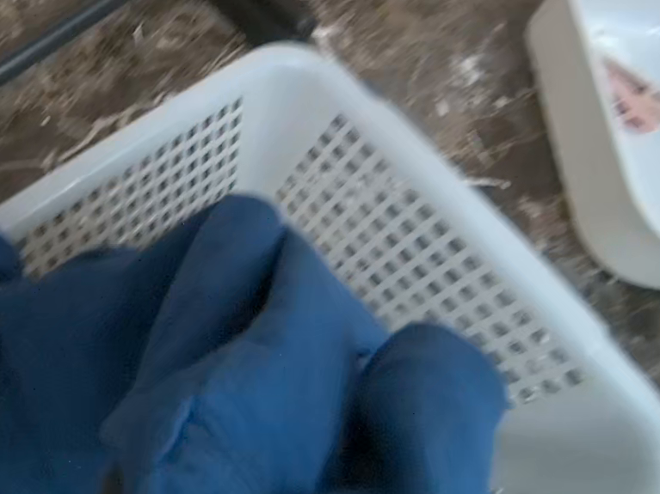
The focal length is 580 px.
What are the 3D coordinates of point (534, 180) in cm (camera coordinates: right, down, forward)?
(13.8, -4.9, 48.3)

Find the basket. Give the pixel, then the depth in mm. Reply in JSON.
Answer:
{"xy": [309, 74], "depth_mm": 319}

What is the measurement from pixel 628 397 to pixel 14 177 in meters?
0.342

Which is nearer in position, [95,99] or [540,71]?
[95,99]

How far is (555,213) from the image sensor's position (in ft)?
1.571

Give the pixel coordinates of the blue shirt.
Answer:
[218, 367]

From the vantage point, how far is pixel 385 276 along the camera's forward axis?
36.2cm

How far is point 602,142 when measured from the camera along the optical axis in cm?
44.2

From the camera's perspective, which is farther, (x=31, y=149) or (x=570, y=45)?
(x=570, y=45)

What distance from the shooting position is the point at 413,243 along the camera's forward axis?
1.119 feet

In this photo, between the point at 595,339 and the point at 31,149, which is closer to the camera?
the point at 595,339

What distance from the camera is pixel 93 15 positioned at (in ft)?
1.217

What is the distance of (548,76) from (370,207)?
0.755 feet

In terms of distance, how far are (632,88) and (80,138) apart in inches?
16.63

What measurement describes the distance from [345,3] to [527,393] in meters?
0.303

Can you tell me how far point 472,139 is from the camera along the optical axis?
0.479 meters

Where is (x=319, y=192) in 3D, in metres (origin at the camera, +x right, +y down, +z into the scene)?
(-0.009, -0.031, 0.362)

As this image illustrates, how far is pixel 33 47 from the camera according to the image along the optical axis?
0.344 metres

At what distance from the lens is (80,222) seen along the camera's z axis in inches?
10.79
